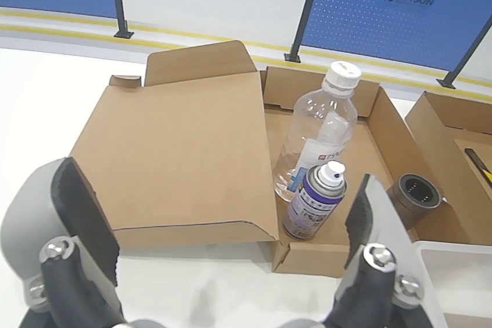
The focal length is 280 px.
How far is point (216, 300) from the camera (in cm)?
28.0
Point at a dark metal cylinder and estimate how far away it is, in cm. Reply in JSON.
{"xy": [413, 196], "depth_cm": 32.4}
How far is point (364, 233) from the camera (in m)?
0.099
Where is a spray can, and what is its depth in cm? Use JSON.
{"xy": [321, 192], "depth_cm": 26.7}
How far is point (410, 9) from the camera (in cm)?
202.7
